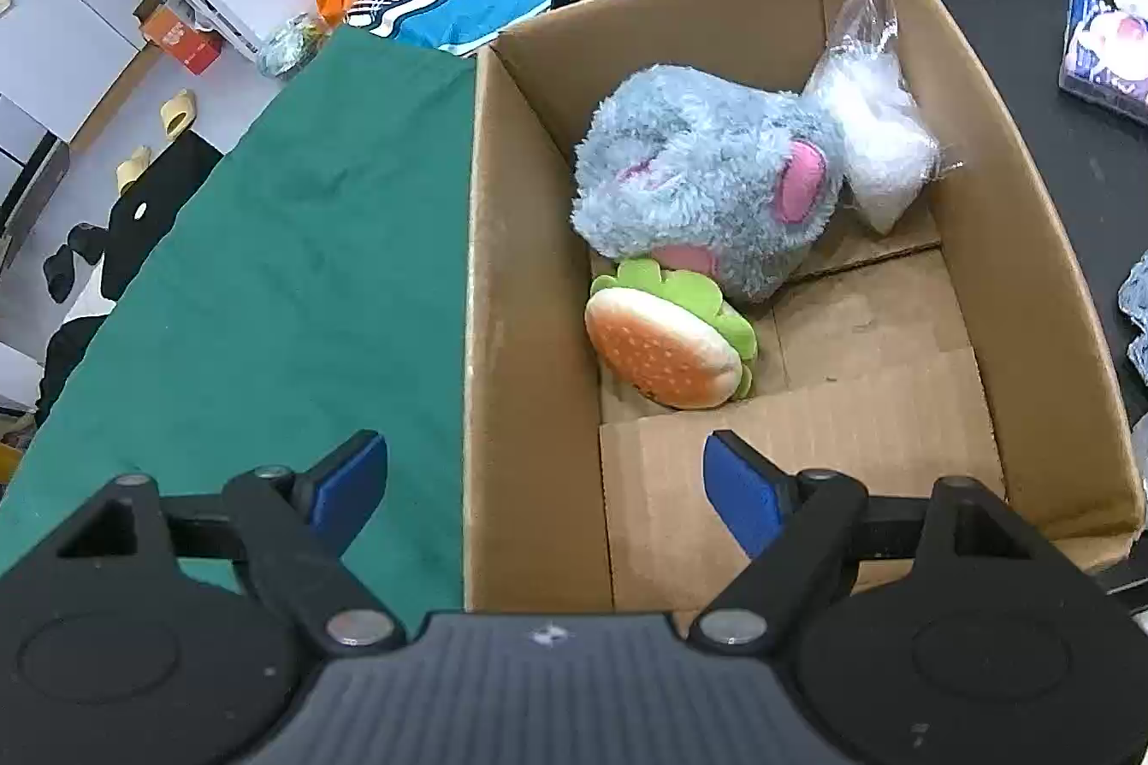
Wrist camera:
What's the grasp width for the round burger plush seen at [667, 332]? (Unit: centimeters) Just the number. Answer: 6.0
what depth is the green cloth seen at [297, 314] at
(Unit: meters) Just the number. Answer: 0.372
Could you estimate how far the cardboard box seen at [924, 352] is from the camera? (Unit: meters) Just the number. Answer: 0.203
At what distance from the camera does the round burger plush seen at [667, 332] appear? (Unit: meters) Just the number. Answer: 0.203
